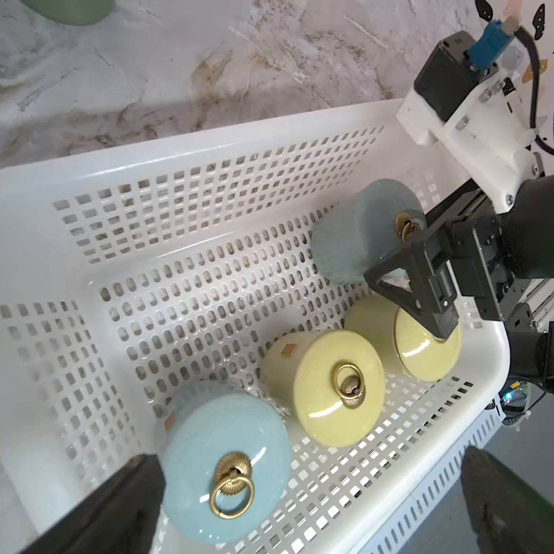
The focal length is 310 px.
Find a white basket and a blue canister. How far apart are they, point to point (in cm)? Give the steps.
White basket: pixel (120, 270), depth ~ 24.3 cm
Blue canister: pixel (362, 229), depth ~ 24.8 cm
Offset in the image plane ~ 19.1 cm
Depth offset = 24.8 - 24.3 = 0.5 cm
Distance = sqrt(offset in the image plane**2 + depth offset**2) = sqrt(19.1**2 + 0.5**2) = 19.1 cm
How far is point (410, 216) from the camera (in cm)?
26.5
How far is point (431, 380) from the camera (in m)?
0.27
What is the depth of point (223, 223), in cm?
27.0
